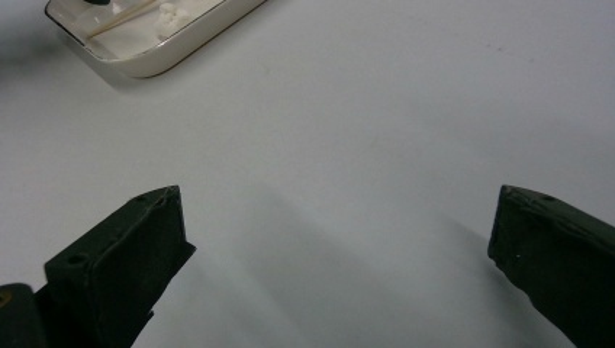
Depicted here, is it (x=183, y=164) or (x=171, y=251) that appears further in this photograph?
(x=183, y=164)

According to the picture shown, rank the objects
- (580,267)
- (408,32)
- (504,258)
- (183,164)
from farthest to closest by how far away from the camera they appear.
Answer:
(408,32) → (183,164) → (504,258) → (580,267)

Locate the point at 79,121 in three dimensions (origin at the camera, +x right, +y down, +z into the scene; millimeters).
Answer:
(-131, -30, 180)

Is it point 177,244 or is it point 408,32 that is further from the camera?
point 408,32

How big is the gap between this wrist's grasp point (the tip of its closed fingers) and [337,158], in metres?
0.024

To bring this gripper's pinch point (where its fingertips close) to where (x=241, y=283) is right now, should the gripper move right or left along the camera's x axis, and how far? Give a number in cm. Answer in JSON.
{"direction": "left", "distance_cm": 3.2}

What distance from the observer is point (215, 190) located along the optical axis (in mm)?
134

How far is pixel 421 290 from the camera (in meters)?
0.098

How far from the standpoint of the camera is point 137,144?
16.0 cm

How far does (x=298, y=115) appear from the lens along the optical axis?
15.0 cm

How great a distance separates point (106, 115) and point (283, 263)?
0.462ft

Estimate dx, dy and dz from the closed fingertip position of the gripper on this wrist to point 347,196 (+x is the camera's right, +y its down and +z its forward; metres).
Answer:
(0.007, 0.002, 0.009)

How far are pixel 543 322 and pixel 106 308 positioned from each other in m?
0.109

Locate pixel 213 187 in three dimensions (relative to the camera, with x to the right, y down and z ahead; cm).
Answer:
(-4.0, 0.6, 13.5)

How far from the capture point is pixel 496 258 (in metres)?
0.091

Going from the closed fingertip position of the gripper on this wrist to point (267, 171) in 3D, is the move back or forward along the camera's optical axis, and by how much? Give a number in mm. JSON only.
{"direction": "forward", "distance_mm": 22}

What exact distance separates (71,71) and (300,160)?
0.186 metres

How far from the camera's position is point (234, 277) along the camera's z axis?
111 millimetres

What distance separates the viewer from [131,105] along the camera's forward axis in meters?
0.179

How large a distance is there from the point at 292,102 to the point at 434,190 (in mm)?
79

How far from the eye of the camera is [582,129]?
0.389ft

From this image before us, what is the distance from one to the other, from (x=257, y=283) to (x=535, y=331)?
0.275 ft

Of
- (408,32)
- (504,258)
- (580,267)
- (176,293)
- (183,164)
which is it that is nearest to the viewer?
(580,267)

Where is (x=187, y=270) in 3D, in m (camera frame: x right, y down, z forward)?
(-0.044, 0.036, 0.116)

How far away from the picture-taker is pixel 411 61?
0.157m

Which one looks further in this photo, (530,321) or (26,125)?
(26,125)

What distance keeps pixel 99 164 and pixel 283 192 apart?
0.326 ft
